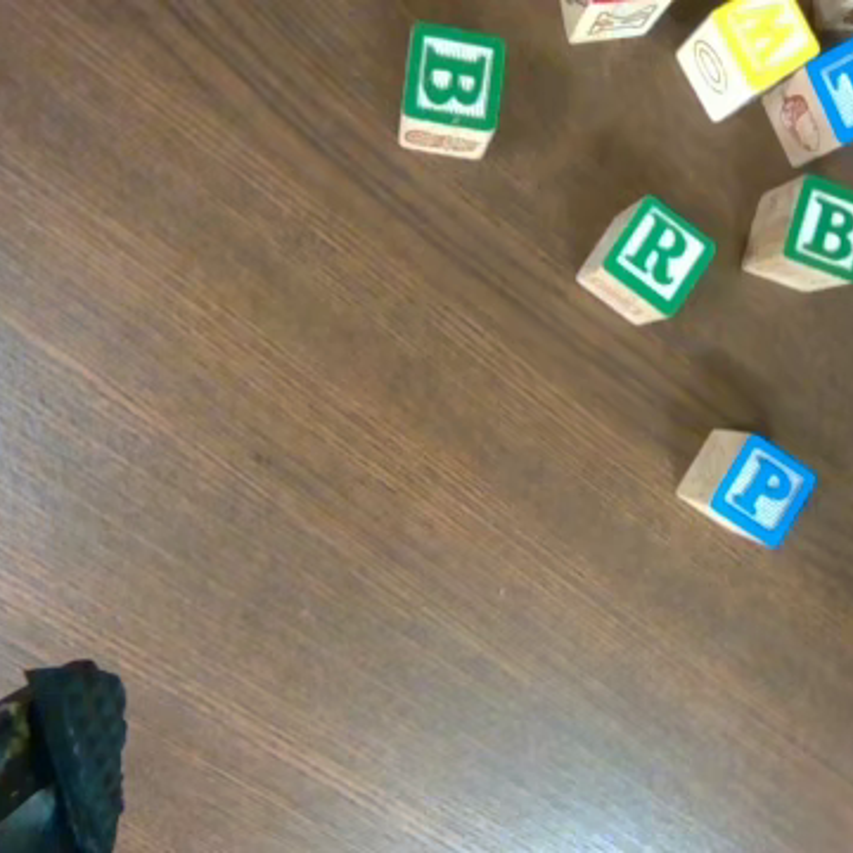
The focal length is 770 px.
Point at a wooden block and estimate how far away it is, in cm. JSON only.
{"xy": [456, 67], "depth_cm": 24.2}
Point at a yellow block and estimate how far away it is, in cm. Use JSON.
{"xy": [771, 34], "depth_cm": 25.7}
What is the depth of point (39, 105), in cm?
25.1
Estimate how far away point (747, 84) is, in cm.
25.8
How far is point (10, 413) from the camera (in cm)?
25.5
